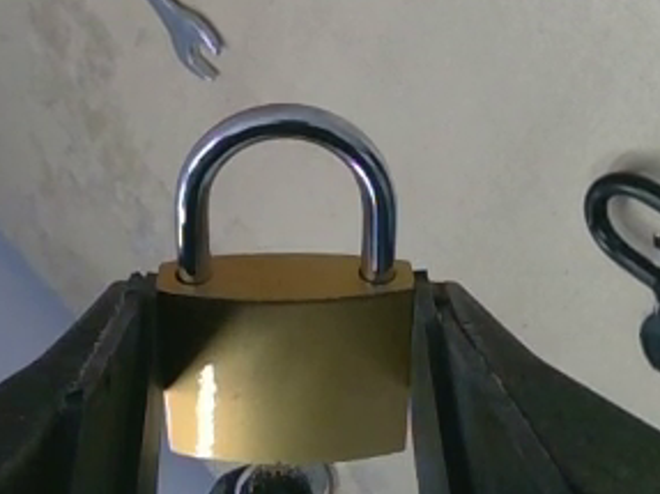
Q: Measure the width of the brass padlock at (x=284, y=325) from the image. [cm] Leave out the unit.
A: 3.8
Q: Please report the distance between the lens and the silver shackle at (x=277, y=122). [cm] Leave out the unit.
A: 14.2
